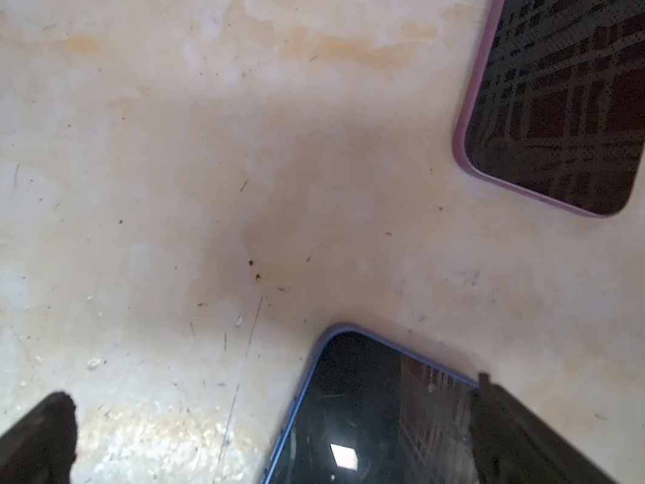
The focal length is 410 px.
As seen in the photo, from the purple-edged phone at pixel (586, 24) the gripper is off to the left.
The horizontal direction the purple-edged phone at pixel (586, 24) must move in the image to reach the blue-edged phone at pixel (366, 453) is left.
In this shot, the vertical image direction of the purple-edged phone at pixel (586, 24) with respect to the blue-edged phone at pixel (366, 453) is up.
